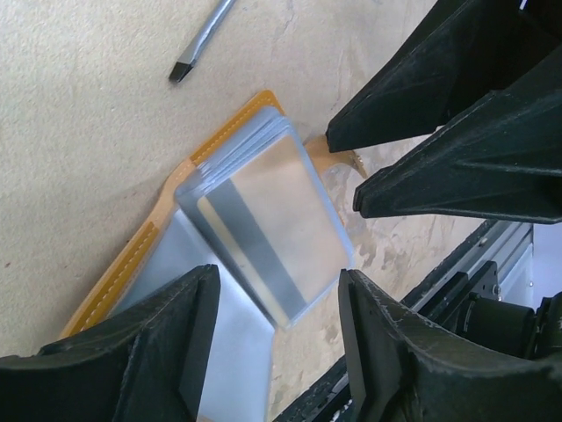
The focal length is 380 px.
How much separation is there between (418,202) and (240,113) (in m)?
0.096

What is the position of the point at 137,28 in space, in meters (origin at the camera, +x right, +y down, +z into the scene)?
(-0.057, -0.073, 0.153)

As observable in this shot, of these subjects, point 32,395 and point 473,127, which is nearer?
point 32,395

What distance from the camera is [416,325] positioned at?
0.285 ft

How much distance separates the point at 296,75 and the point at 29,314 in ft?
0.556

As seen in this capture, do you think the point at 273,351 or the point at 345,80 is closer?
the point at 273,351

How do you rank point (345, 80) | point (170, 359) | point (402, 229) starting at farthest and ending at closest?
point (402, 229)
point (345, 80)
point (170, 359)

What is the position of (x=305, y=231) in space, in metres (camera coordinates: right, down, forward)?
(0.012, 0.011, 0.192)

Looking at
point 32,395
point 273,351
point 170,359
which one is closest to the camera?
point 32,395

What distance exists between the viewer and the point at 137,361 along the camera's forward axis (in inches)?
2.87

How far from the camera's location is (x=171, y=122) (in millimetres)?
166

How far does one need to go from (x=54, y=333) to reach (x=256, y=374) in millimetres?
91

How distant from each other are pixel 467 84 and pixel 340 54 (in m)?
0.102

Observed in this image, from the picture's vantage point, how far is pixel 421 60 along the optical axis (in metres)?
0.146

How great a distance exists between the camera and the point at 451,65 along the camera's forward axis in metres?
0.150

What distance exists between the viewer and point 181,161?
0.170 metres

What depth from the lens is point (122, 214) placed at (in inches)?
6.08

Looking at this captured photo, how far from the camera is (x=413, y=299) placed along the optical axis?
338 millimetres

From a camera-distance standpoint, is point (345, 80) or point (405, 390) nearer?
point (405, 390)

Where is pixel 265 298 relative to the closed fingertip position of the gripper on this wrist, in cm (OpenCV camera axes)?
(-0.6, 1.8, 3.9)

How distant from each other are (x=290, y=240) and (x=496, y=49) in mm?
122

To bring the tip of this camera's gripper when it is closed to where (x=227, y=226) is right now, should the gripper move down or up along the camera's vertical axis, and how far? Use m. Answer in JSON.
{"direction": "up", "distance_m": 0.019}

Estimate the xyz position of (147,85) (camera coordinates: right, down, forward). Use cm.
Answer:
(-5.5, -5.1, 15.7)

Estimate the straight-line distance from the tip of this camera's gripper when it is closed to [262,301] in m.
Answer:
0.044

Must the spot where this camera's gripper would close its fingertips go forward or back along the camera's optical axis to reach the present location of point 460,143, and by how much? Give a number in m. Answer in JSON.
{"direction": "back", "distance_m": 0.026}

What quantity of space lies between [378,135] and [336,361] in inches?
6.73

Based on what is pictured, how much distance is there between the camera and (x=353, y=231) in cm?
26.5
